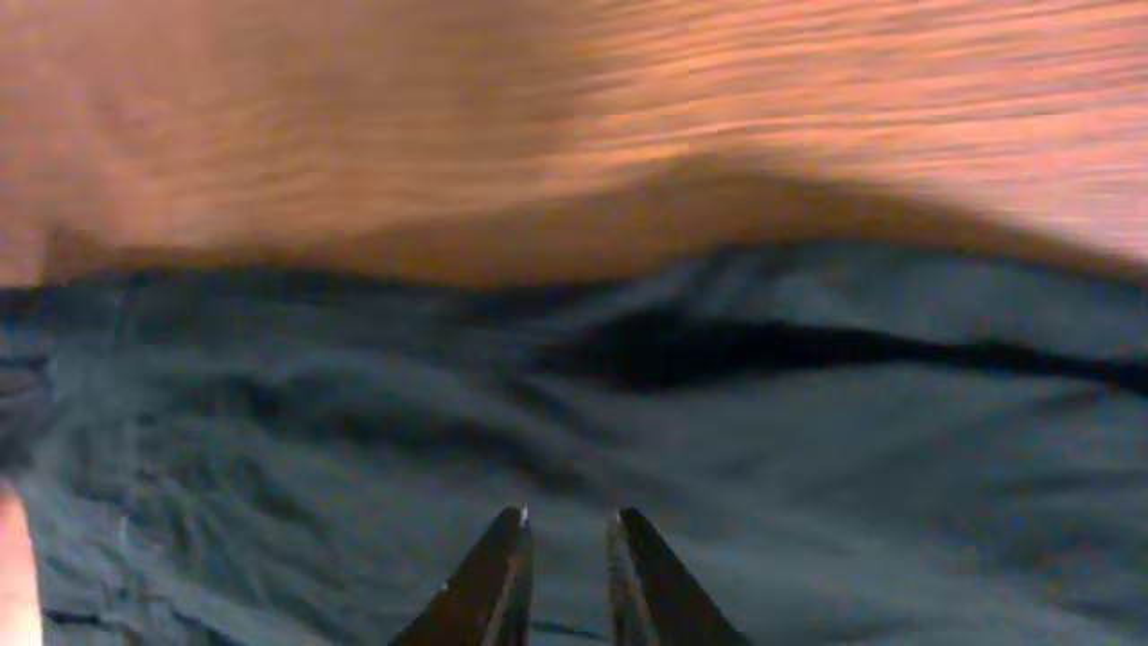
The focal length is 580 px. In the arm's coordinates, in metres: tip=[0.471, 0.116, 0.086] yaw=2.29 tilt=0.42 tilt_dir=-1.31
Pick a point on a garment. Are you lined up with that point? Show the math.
Garment: at (858, 406)
Where the gripper would land: (685, 364)
Error right in the image ~ 0.050 m
Error up in the image ~ -0.005 m
Image right, in the arm's axes = (cos(yaw), sin(yaw)) = (cos(2.29), sin(2.29)) = (-0.659, 0.752)
Image up, in the arm's axes = (-sin(yaw), cos(yaw)) = (-0.752, -0.659)
Move = error right * image right + error up * image up = 0.050 * (-0.659, 0.752) + (-0.005) * (-0.752, -0.659) = (-0.029, 0.041) m
Goal = tip + move = (0.471, 0.116) + (-0.029, 0.041) = (0.442, 0.157) m
Length of the move = sqrt((-0.029)**2 + 0.041**2) = 0.050 m
Lined up (within 0.02 m)? 0.050 >= 0.02, so no
